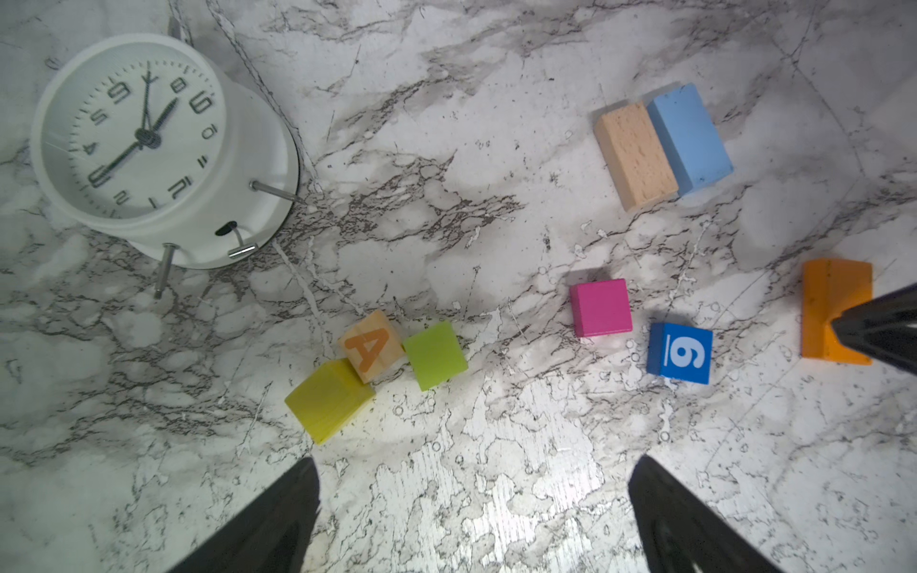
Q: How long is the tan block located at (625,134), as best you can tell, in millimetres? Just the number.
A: 59
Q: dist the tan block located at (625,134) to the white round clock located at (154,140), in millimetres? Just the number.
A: 268
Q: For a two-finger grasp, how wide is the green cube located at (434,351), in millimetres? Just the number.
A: 30
